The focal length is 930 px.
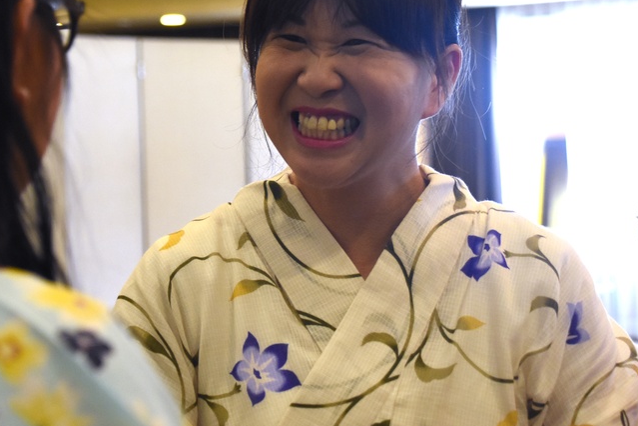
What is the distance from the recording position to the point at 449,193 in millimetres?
1500

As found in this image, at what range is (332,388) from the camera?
129cm

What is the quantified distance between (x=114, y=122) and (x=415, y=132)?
3.77m

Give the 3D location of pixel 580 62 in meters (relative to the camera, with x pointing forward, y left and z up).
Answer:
(7.01, -1.93, 1.11)

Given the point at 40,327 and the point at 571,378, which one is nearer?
the point at 40,327

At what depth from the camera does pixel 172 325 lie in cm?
134

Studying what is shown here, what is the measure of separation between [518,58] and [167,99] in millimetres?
3038

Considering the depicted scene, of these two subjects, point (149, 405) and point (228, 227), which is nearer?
point (149, 405)

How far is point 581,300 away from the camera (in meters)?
1.38

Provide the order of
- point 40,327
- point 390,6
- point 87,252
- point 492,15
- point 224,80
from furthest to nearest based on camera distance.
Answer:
point 492,15, point 224,80, point 87,252, point 390,6, point 40,327

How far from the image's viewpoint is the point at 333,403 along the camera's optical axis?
1.28m

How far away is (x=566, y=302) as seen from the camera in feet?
4.49

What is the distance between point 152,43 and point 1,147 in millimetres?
4668

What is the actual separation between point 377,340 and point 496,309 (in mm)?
176

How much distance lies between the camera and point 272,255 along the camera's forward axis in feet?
4.63

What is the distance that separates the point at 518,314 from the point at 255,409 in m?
0.40

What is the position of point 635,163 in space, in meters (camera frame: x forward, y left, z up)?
(7.05, -2.33, 0.37)

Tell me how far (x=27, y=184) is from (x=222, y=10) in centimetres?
544

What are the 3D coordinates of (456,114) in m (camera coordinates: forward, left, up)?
(1.87, -0.27, 0.20)

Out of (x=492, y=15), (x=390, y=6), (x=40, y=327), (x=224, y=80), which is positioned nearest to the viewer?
(x=40, y=327)

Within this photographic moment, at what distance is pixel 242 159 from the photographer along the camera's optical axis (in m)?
5.45

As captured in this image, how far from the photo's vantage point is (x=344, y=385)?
50.9 inches
